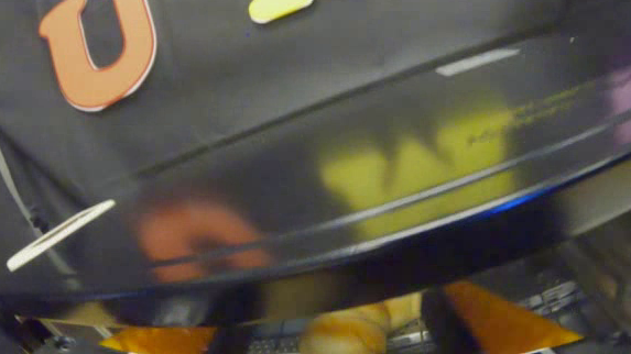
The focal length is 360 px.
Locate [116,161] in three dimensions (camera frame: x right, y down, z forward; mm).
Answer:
(-369, -24, 586)

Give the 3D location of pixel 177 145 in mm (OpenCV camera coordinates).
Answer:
(-233, -56, 567)

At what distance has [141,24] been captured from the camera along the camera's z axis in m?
0.523

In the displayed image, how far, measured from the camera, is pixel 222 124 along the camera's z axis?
556mm

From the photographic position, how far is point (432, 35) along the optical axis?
48.6cm

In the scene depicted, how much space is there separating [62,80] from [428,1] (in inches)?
27.79

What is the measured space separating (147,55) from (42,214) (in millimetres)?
505

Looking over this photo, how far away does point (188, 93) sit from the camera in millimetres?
544

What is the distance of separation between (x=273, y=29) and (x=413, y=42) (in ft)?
0.728

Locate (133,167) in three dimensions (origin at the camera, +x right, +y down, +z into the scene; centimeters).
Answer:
(-32.9, -1.2, 58.6)

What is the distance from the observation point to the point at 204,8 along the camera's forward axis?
51.0cm

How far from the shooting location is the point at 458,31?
477 millimetres

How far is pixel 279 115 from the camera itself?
548 mm

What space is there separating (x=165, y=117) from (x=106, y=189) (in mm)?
213

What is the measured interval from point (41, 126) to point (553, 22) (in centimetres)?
101.0

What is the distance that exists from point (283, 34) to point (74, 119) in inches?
17.74

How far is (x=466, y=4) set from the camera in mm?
462

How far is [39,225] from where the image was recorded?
66.0 cm
